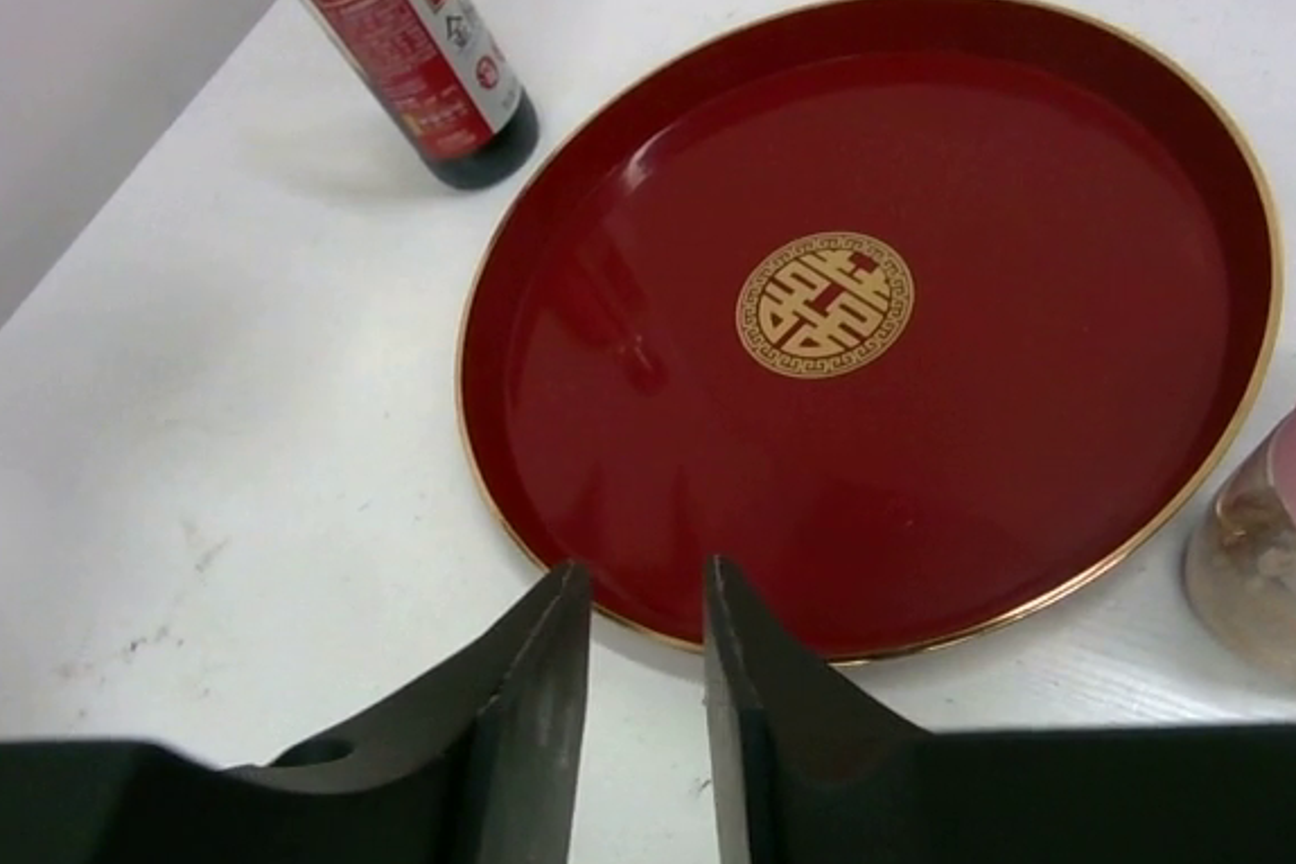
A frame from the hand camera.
Would the gold emblem go between two walls 1 inch apart?
Answer: no
Work out which of the pink-capped shaker and the gold emblem is closer to the camera. Use a full sentence.
Answer: Comparing how far the pink-capped shaker and the gold emblem are from the camera, the nearer is the pink-capped shaker.
